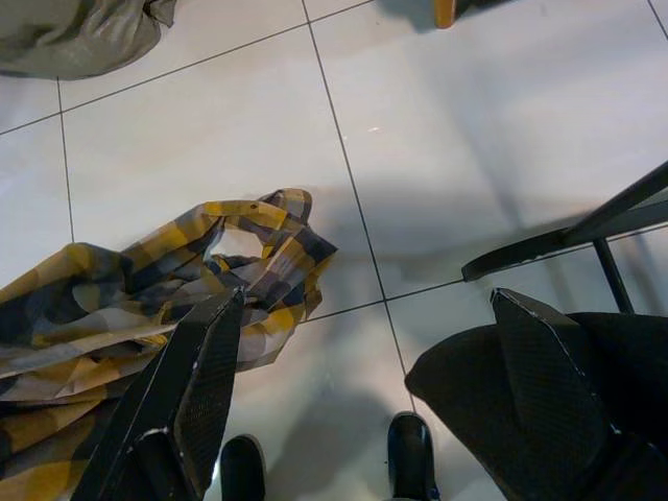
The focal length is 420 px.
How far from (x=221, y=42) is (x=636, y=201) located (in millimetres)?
799

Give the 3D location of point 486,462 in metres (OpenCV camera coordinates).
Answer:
(0.039, 0.056, 0.106)

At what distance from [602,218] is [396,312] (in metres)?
0.346

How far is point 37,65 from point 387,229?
818 millimetres

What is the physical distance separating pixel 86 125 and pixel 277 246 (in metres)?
0.530

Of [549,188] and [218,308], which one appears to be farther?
[549,188]

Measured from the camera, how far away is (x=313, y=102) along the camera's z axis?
811 millimetres

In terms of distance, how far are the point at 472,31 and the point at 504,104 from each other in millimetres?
162

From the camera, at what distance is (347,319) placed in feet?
2.373

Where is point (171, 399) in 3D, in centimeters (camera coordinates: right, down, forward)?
(-2.7, 2.6, 7.0)

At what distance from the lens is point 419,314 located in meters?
0.702

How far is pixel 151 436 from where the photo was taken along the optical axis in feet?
0.212

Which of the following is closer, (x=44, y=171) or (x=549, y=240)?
(x=549, y=240)

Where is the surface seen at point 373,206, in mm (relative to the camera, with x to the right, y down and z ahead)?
(70, -65, 755)

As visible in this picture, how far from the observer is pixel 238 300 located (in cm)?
10.8

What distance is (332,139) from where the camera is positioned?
2.593 feet

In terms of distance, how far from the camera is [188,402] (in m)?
0.072

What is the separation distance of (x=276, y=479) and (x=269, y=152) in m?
0.574

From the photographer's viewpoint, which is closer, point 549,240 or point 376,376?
point 549,240

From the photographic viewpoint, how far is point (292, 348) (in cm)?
73.0

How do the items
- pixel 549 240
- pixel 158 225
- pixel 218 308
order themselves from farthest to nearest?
pixel 158 225
pixel 549 240
pixel 218 308

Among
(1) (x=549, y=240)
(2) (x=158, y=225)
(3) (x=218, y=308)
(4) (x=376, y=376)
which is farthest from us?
(2) (x=158, y=225)

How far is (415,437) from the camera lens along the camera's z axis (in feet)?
2.082
